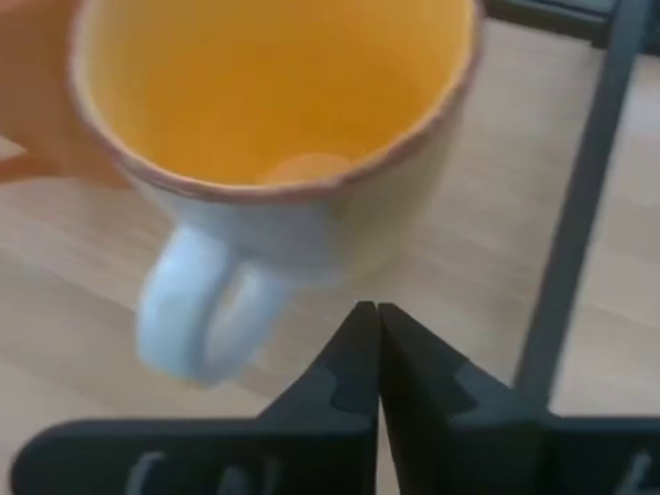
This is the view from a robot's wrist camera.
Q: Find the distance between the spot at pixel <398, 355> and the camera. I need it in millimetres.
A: Close to 84 millimetres.
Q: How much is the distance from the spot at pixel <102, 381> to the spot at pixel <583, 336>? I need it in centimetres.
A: ~33.7 centimetres
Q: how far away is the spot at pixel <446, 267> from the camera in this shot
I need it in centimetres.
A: It's 33.1 centimetres away.
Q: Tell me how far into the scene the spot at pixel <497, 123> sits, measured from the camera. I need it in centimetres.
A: It's roughly 37.5 centimetres from the lens.
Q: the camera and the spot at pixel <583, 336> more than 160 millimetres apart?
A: yes
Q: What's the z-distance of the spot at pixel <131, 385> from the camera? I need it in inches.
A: The depth is 12.4 inches.
